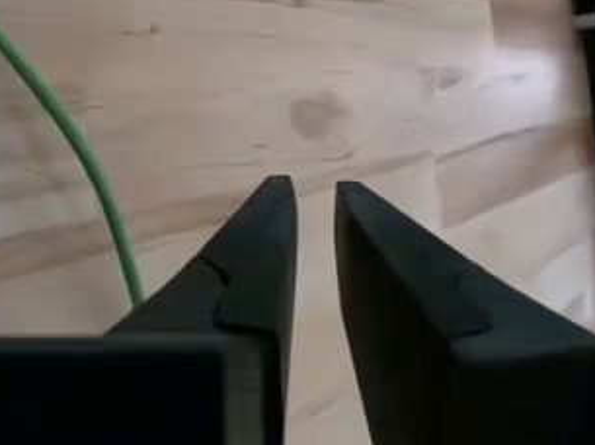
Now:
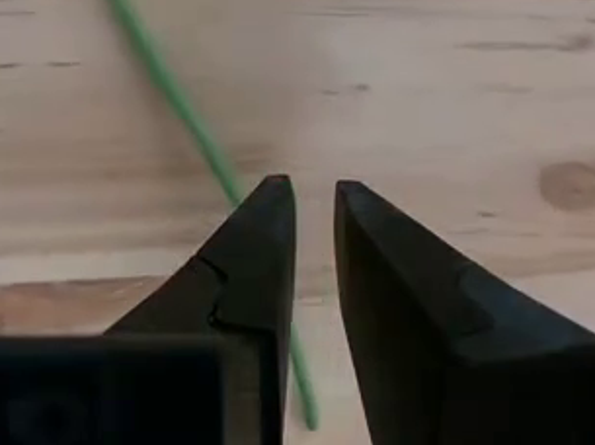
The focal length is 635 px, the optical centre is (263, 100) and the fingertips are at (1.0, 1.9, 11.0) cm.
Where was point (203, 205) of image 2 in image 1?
[19, 154]
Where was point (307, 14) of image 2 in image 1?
out of view
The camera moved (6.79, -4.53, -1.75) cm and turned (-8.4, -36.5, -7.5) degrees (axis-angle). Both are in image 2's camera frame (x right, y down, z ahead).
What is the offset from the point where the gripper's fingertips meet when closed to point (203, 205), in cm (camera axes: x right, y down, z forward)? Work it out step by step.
Match in image 1: (19, 154)
Lens distortion: small
Without the rotation = (19, 154) rotated by (8.4, 36.5, 7.5) degrees = (440, 53)
Shift in x = 440 - 203 = 237 px
Pixels from centre = 440 - 263 = 177 px
Depth = (focal length * move right - pixels from centre * move ahead) / shift = (635 * 6.79 - 177 * (-1.75)) / 237 = (4311.65 - (-309.75)) / 237 = 4621.4 / 237 = 19.5 cm
Right of the camera = (x - centre x) * depth / focal length = (203 - 263) * 19.5 / 635 = -1.8 cm
Down from the camera = (y - centre y) * depth / focal length = (205 - 100) * 19.5 / 635 = 3.2 cm
Offset = (right, down, depth) - fingertips = (-1.8, 3.2, 19.5) - (1.0, 1.9, 11.0) = (-2.8, 1.3, 8.5) cm
If I closed now, would that point be between the fingertips? no
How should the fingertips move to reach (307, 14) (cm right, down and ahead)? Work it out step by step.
Match in image 1: out of view, so can't triangulate
Depth by eye: about 19.6 cm
Right of the camera = (x - centre x) * depth / focal length = (307 - 263) * 19.6 / 635 = 1.4 cm
Down from the camera = (y - centre y) * depth / focal length = (14 - 100) * 19.6 / 635 = -2.7 cm
Offset = (right, down, depth) - fingertips = (1.4, -2.7, 19.6) - (1.0, 1.9, 11.0) = (0.4, -4.6, 8.6) cm
If I closed now, would that point be between the fingertips? no
